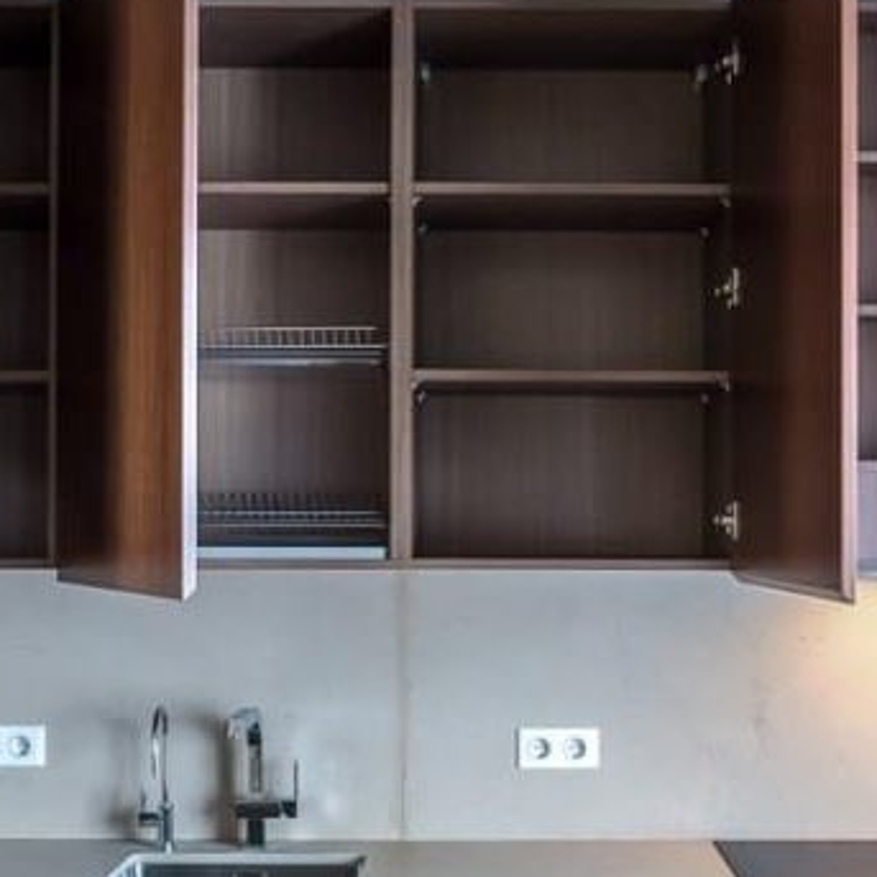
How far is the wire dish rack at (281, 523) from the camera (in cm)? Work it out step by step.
Edge pixels: (197, 519), (387, 519)
Real size ≈ 34.5 cm
Size in the image = 387 - 197 = 190 px
Focal length ≈ 1340 px
Depth = focal length · real size / size in the image = 1340 · 34.5 / 190 = 243.3 cm
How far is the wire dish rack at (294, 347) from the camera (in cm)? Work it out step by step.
Edge pixels: (201, 345), (387, 345)
Real size ≈ 32.3 cm
Size in the image = 387 - 201 = 186 px
Depth = focal length · real size / size in the image = 1340 · 32.3 / 186 = 232.7 cm
